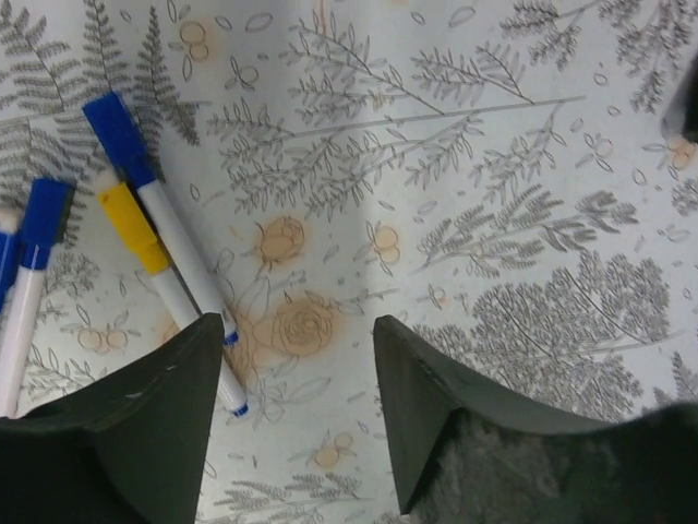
What's the camera depth reading for the yellow cap @ (117, 201), in inches? about 6.6 inches
The blue cap @ (52, 193) — how long is it, in inches? about 1.3 inches
In this picture, how far from the camera is the blue cap @ (52, 193), in inches? about 6.5 inches
